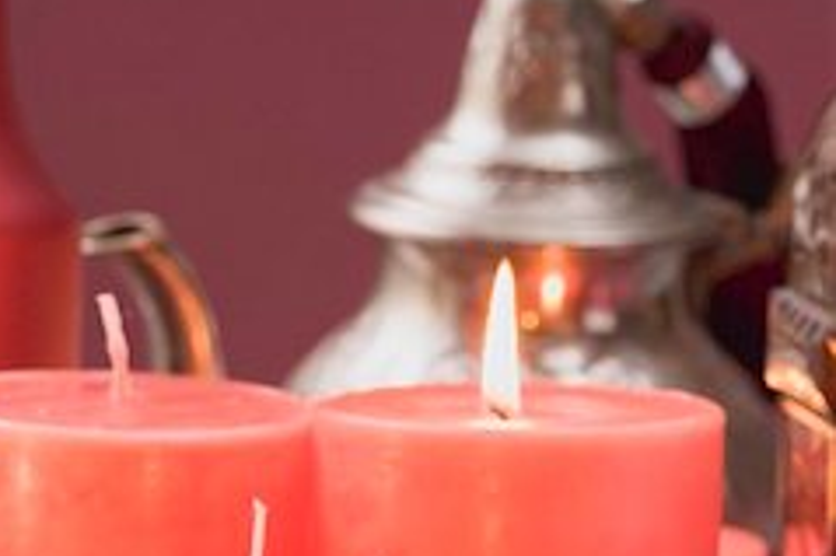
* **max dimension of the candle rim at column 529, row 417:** 0.09 m
